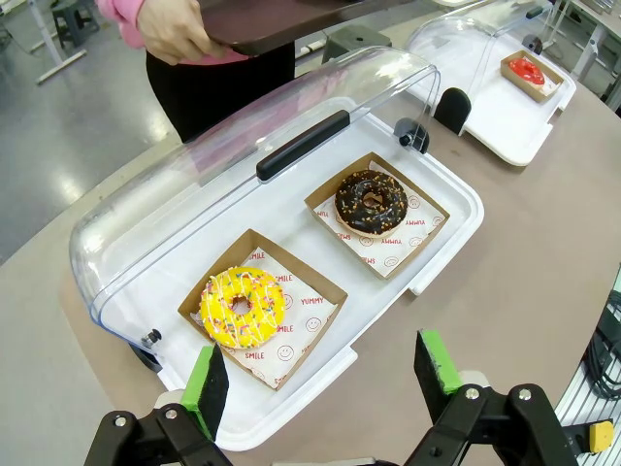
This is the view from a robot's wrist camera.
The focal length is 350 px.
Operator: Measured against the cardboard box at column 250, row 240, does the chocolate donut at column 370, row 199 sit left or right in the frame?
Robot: right
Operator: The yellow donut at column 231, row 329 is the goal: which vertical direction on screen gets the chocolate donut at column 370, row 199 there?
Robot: down
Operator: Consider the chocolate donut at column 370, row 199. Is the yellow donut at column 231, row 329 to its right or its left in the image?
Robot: left
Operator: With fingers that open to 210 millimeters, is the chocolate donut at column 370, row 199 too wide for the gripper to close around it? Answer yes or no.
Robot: No.
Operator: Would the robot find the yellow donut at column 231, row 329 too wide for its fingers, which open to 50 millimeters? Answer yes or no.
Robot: Yes.
